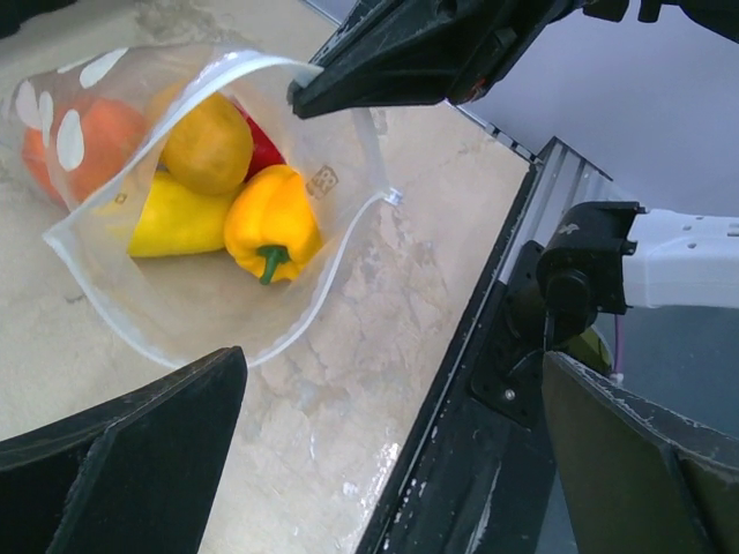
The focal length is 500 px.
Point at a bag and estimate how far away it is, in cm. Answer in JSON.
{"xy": [88, 120], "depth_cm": 23.9}
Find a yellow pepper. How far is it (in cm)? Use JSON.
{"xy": [271, 236], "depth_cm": 34.1}
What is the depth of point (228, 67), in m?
0.200
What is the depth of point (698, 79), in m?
0.547
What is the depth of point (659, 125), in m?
0.600
